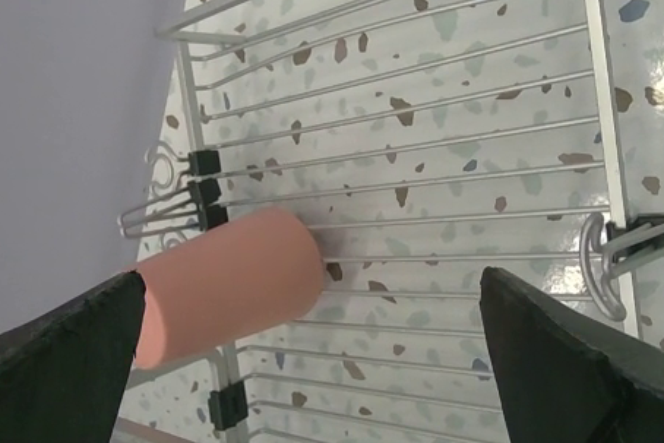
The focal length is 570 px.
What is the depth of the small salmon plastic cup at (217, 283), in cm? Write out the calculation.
Real size ≈ 7.0 cm
Edges: (199, 235), (238, 338)
Size in the image = √((238 − 199)² + (338 − 235)²) = 110 px
Depth = focal length × real size ÷ size in the image = 570 × 7.0 ÷ 110 = 36.3 cm
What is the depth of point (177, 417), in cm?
61.0
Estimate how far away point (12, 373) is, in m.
0.09
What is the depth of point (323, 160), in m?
0.45
